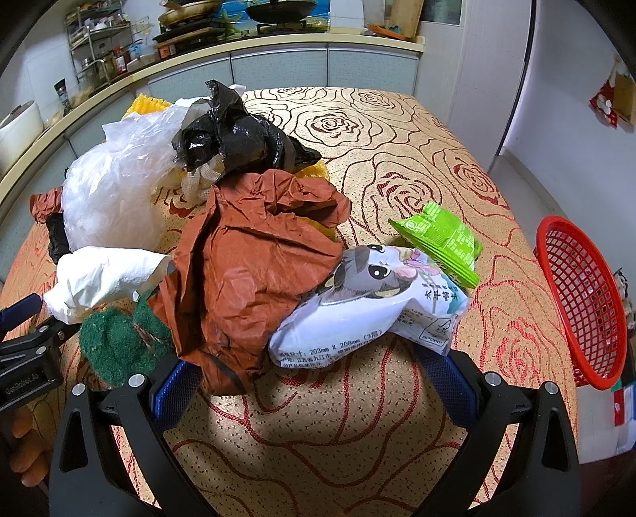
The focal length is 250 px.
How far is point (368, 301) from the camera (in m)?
0.077
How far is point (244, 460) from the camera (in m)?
0.077
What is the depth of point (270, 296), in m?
0.076
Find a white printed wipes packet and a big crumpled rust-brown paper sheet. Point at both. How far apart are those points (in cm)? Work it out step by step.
White printed wipes packet: at (366, 314), depth ~ 7.5 cm
Big crumpled rust-brown paper sheet: at (254, 262), depth ~ 7.9 cm
Difference in the image plane ~ 3.9 cm
Depth difference = 7.9 - 7.5 = 0.4 cm
Straight-line distance = sqrt(difference in the image plane**2 + depth difference**2) = sqrt(3.9**2 + 0.4**2) = 3.9 cm
